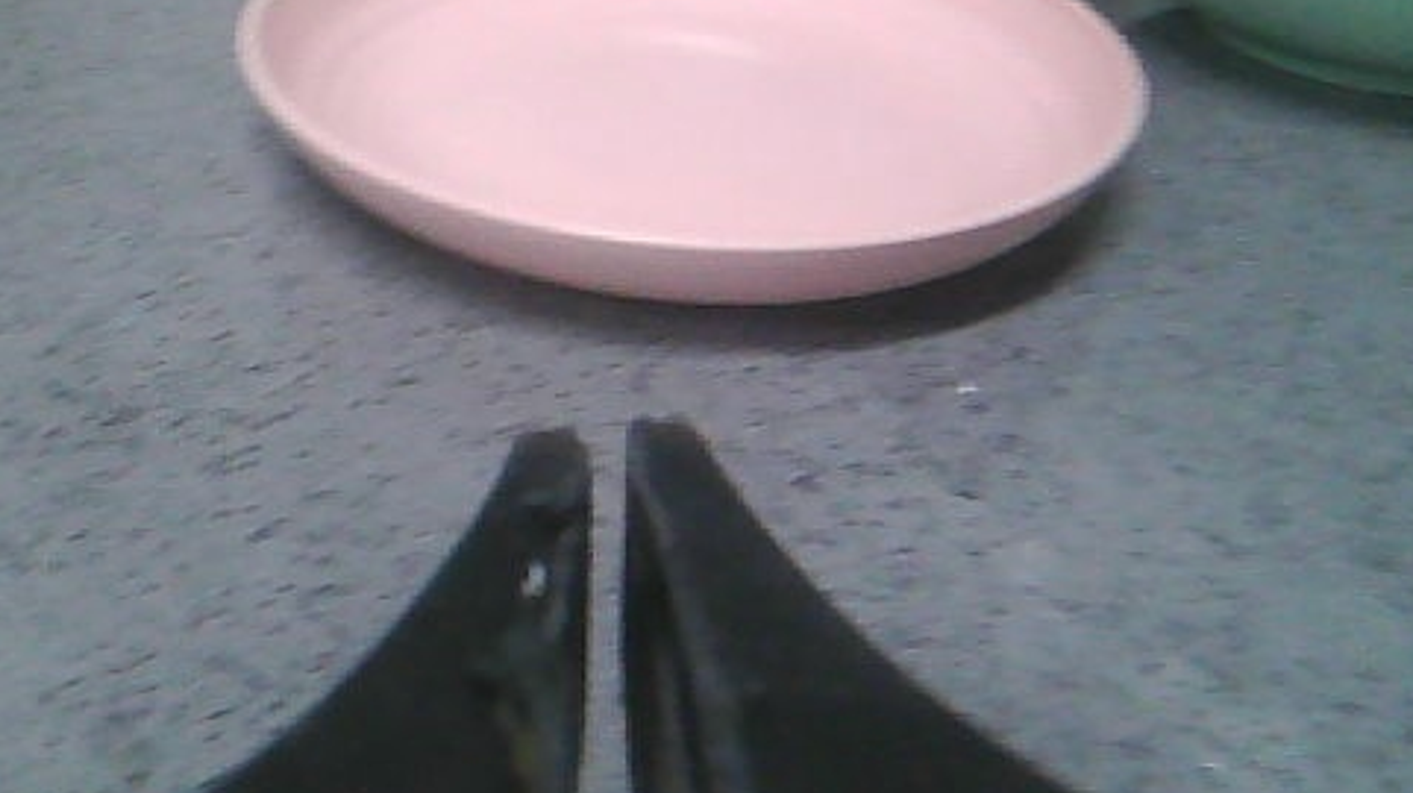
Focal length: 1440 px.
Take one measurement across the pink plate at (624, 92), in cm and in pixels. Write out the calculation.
True size ~ 18.2 cm
Edge pixels: (257, 96), (1144, 96)
Size in pixels = 1144 - 257 = 887 px
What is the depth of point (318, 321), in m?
0.271
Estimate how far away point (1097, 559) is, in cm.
22.2
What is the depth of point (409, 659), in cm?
7.7
